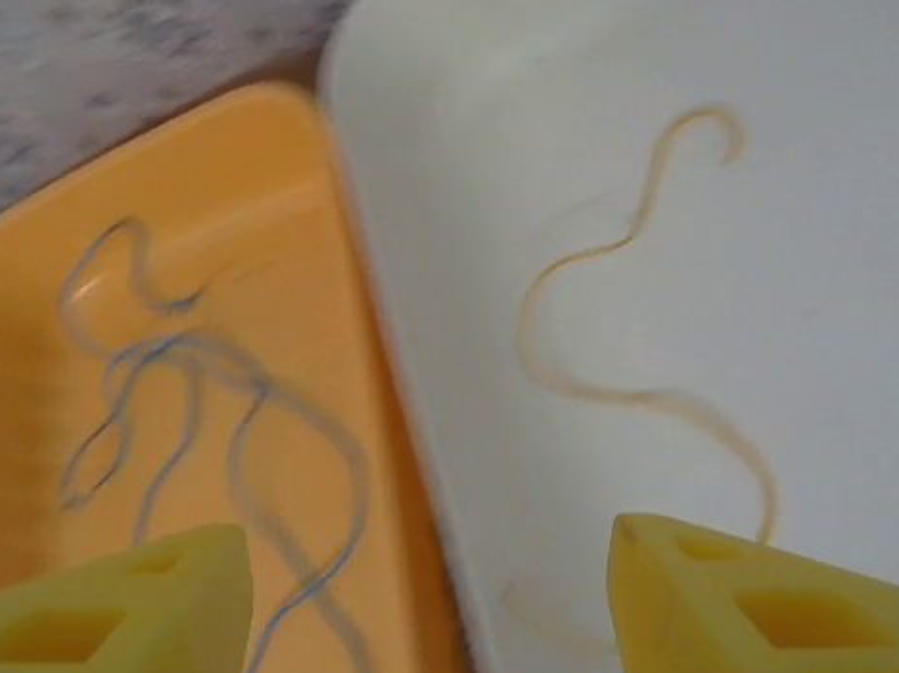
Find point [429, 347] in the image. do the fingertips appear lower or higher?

In the image, the fingertips appear lower than point [429, 347].

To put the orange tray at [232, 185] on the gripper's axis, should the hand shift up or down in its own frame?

Shift down.

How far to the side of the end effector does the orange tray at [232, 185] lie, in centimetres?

Looks like 9.5 centimetres left.

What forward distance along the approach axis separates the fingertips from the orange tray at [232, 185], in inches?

The orange tray at [232, 185] is 11.5 inches ahead.

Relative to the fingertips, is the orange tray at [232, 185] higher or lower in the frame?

In the frame, the orange tray at [232, 185] appears higher than the fingertips.

